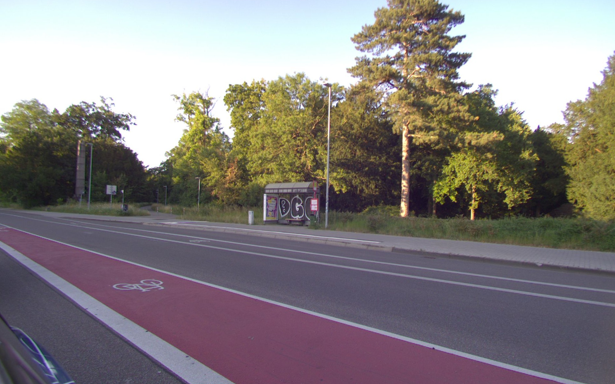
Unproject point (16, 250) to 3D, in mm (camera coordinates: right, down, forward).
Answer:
(-8724, 1712, 9673)

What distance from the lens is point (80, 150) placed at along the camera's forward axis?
5608 cm

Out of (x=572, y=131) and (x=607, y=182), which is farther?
(x=572, y=131)

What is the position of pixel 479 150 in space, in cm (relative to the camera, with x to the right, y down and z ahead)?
(1761, -415, 3401)

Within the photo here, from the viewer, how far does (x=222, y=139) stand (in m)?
64.6

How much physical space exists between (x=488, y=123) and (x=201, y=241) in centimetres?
3724

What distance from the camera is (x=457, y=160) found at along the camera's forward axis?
40287mm

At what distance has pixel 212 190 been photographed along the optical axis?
3813 cm

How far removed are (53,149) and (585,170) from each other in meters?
76.3

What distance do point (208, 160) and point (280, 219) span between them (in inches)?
801

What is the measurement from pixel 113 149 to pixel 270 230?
178 ft

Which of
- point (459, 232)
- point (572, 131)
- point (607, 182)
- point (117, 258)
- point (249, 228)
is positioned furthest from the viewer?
point (572, 131)

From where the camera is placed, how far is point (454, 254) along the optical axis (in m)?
10.7

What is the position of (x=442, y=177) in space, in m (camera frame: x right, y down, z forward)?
(17.14, -1.79, 41.90)

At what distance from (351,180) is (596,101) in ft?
92.6

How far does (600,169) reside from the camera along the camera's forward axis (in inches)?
1273

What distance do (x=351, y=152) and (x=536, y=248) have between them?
3533 cm

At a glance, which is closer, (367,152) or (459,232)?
(459,232)

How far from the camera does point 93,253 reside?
9.56m

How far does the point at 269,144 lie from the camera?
3628cm

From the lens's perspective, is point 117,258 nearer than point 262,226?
Yes

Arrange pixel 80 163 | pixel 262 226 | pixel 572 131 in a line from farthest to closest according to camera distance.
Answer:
pixel 80 163 > pixel 572 131 > pixel 262 226

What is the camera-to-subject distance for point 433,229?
1657cm
